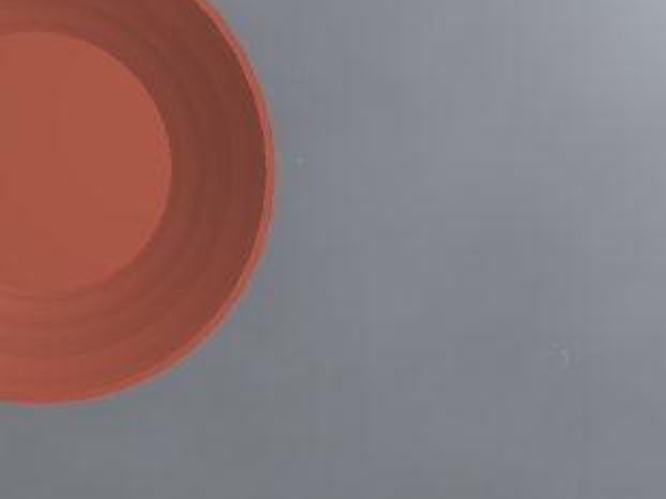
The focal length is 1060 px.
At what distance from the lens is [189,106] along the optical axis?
1.178ft

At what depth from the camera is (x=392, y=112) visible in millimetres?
377

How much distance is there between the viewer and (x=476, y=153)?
384 millimetres

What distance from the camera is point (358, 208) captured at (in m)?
0.383

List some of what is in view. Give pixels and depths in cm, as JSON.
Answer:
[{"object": "plate", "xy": [28, 159], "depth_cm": 36.2}]

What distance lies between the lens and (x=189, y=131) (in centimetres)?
36.2
